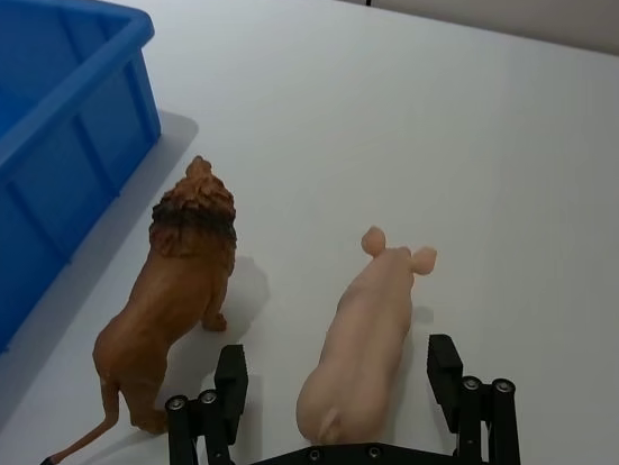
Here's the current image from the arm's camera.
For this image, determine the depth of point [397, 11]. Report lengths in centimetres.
It's about 41.4 cm away.
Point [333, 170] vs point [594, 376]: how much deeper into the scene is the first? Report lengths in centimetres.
Roughly 8.1 cm.
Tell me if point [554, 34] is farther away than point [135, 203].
Yes
